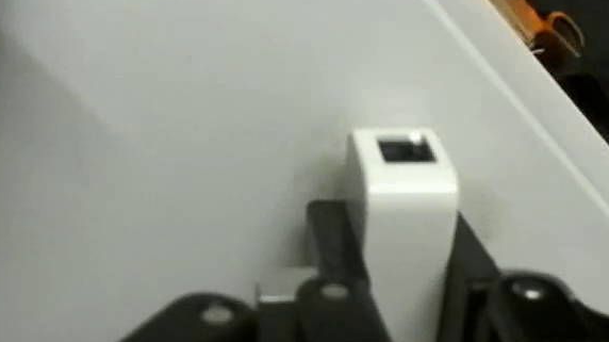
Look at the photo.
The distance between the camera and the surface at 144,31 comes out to 18.1 centimeters.
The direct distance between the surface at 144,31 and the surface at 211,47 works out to 1.6 centimeters.
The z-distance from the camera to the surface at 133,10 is 17.9 centimeters.
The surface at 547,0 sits 195.0 centimeters from the camera.
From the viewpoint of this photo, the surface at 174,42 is 18.1 centimeters away.
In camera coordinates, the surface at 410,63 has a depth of 17.9 centimeters.
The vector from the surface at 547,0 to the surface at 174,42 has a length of 190.9 centimeters.
